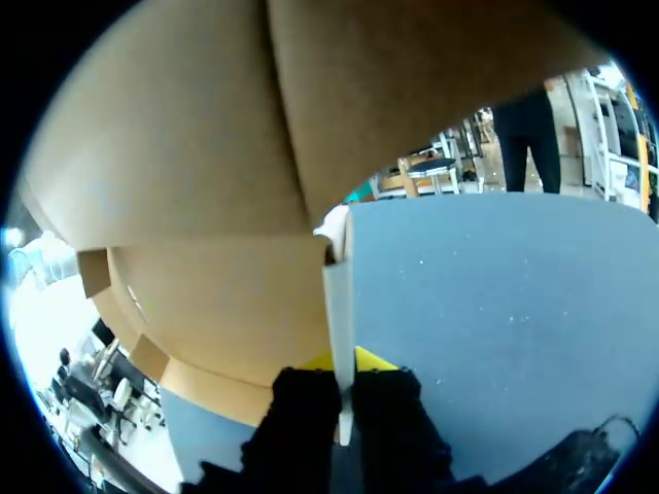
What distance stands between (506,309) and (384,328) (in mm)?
128

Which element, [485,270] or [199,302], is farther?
[485,270]

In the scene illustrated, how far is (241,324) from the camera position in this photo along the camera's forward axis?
109 millimetres

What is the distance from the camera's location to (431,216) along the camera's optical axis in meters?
0.39

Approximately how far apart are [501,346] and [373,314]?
14.3 centimetres

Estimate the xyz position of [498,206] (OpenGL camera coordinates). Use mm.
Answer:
(289, 108, -318)

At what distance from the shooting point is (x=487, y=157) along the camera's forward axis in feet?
9.35

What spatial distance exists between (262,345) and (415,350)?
13.1 centimetres

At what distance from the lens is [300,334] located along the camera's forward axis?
4.18 inches

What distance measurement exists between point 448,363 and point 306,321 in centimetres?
12.8

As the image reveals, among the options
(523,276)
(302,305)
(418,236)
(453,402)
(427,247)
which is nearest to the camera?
(302,305)

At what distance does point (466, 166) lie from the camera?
7.167 ft

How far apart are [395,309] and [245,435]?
21.5 cm

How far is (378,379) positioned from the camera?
7.2 centimetres

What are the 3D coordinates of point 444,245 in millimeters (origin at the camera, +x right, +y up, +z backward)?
(147, 28, -293)

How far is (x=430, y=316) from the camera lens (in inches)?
7.92

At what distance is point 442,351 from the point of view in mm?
163

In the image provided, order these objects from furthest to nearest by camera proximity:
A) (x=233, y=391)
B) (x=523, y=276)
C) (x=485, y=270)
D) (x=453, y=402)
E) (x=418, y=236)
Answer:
(x=418, y=236)
(x=485, y=270)
(x=523, y=276)
(x=233, y=391)
(x=453, y=402)

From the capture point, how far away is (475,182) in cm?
207.0

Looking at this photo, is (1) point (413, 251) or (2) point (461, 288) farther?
(1) point (413, 251)

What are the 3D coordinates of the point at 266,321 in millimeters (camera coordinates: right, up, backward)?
(-41, -30, -105)

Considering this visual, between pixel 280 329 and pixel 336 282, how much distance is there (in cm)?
6.1
